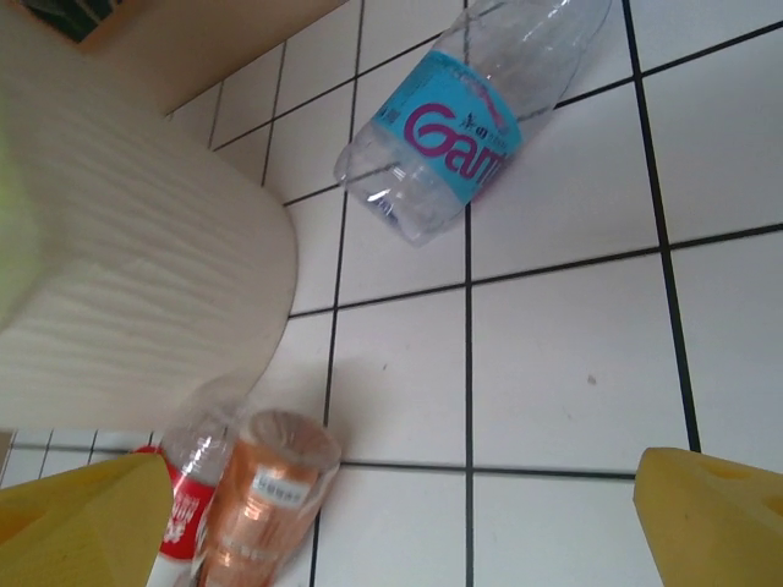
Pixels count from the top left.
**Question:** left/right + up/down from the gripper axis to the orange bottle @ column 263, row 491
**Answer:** 2.6 in to the left, then 4.6 in down.

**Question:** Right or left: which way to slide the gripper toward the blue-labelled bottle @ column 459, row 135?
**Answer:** Right.

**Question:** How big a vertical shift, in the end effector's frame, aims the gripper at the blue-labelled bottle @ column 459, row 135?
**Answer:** 1.5 in up.

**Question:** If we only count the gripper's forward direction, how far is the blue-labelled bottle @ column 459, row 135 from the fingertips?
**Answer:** 7.0 in.

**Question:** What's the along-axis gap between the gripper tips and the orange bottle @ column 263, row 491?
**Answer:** 4.0 in.

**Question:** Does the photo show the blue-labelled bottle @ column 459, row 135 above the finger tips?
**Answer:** Yes.

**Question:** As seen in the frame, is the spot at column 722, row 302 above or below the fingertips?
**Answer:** Above.

